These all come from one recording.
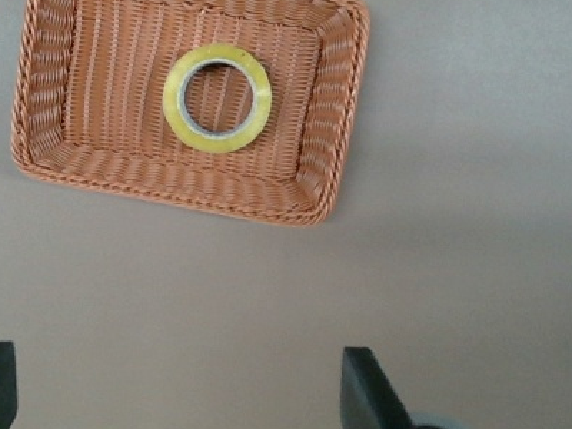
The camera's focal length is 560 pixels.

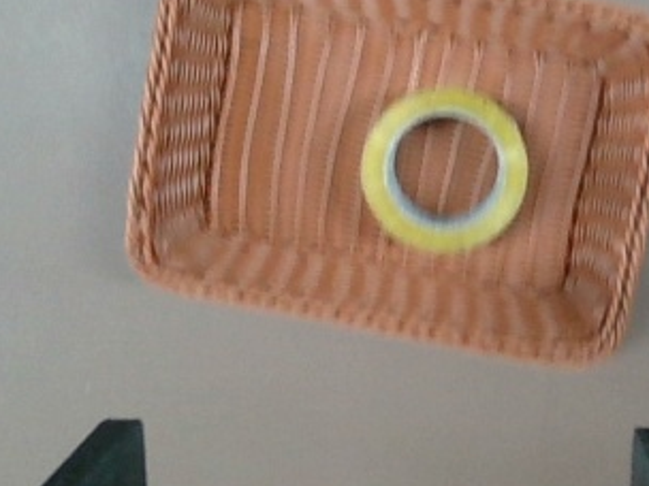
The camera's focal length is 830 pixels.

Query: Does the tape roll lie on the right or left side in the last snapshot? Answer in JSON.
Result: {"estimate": "right"}
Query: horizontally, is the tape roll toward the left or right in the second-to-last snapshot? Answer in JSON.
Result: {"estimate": "left"}
